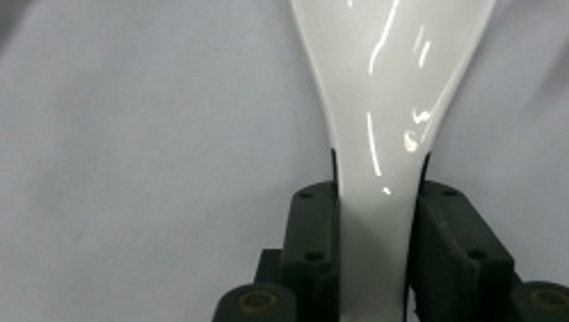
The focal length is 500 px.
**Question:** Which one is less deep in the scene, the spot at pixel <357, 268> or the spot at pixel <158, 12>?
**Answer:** The spot at pixel <357, 268> is in front.

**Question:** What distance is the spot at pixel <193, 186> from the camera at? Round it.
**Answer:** It's 11 centimeters away.

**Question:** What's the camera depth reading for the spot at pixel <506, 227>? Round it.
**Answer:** Close to 10 centimeters.

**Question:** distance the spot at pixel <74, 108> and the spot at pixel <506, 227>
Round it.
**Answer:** Just about 10 centimeters.

